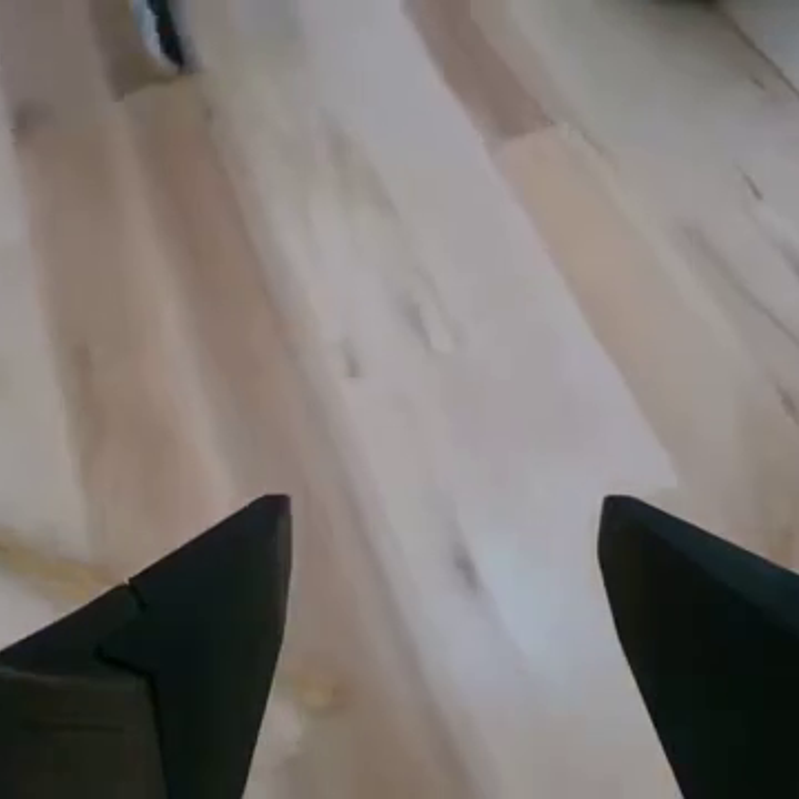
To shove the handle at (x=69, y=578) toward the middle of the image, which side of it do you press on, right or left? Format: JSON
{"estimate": "left"}

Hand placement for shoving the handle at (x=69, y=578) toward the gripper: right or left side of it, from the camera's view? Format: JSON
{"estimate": "left"}

